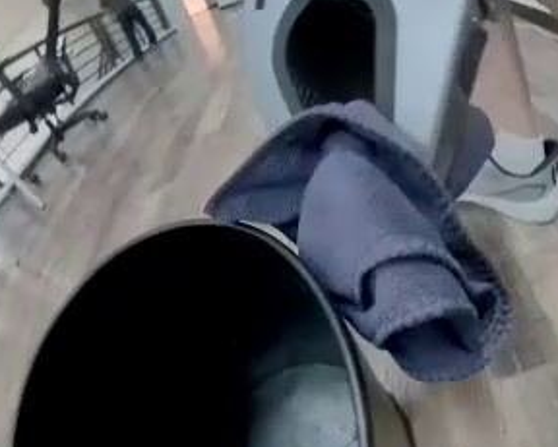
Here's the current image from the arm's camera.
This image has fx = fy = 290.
depth check: the point at (285, 72) vs the point at (281, 153), which is farther Answer: Between the point at (285, 72) and the point at (281, 153), the greater distance from the camera belongs to the point at (285, 72).
I'd like to know which is nearer the camera: the point at (217, 66) or the point at (529, 415). Answer: Looking at the point at (217, 66) and the point at (529, 415), the camera sits closer to the point at (529, 415).
distance from camera to the point at (380, 117)? Answer: The camera depth at the point at (380, 117) is 3.6 in.
What distance is the point at (485, 353) from the camera at? Answer: Seen from the camera, the point at (485, 353) lies at a depth of 3.0 in.
how far away is the point at (473, 208) from the camera in this shot Answer: The estimated depth of the point at (473, 208) from the camera is 15.5 in.
